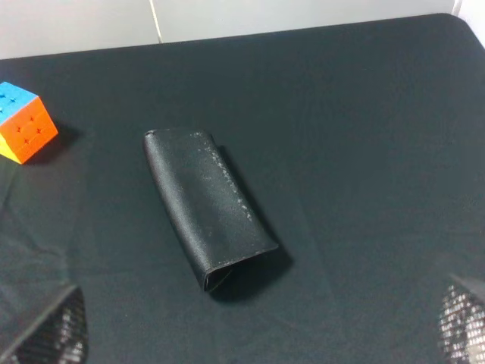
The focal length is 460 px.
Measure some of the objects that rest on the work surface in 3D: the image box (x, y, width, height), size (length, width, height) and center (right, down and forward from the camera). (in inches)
1. black leather glasses case: [145, 129, 133, 161]; [6.6, 2.8, 1.4]; [-1.5, 0.5, 17.1] in

